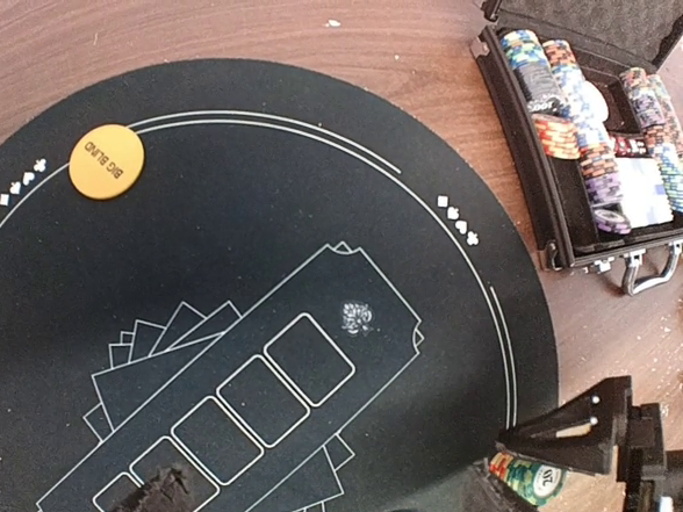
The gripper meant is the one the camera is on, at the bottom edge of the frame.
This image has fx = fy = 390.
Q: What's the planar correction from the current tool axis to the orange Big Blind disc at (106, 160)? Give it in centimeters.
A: The in-plane displacement from the gripper axis to the orange Big Blind disc at (106, 160) amounts to 13.4 cm left and 7.2 cm up.
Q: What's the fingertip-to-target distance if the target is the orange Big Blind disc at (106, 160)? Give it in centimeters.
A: Right now, the orange Big Blind disc at (106, 160) is 21.5 cm from the gripper tips.
